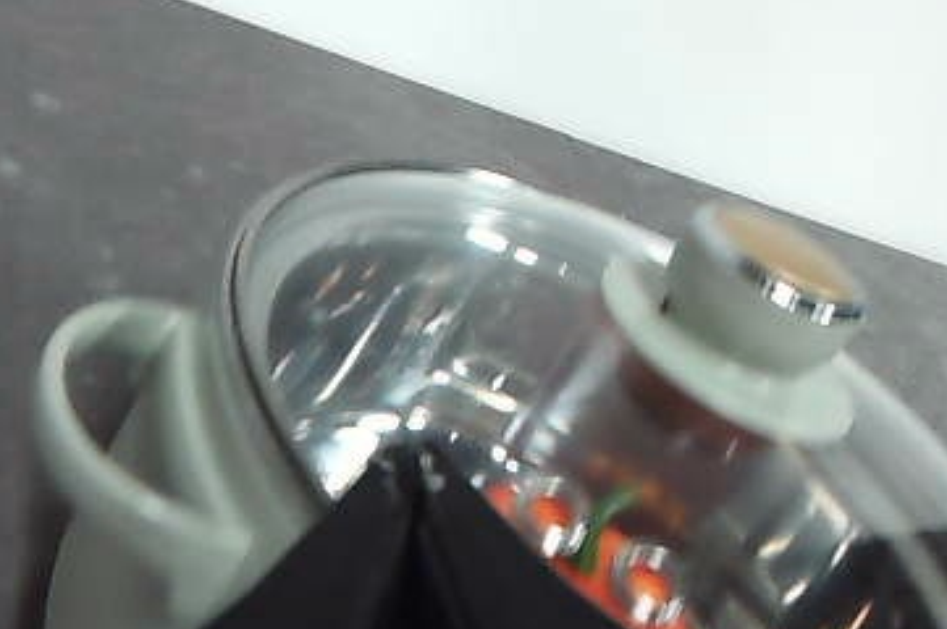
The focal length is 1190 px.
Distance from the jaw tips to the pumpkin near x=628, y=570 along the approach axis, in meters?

approximately 0.178 meters

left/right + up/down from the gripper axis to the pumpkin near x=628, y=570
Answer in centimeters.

right: 6.3 centimeters; down: 14.0 centimeters

